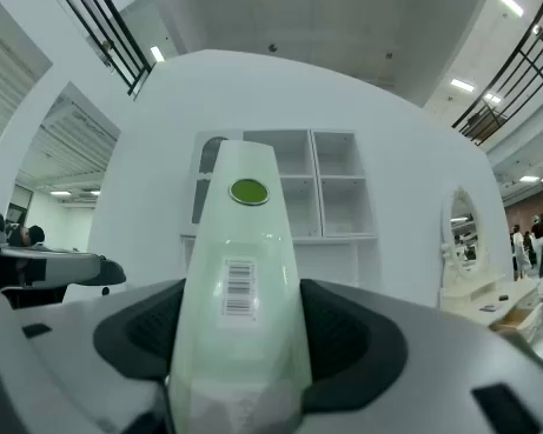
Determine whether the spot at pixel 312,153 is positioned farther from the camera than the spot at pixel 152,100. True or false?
false
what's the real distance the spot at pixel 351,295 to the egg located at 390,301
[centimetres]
no egg in view
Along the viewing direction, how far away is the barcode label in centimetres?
9.4cm
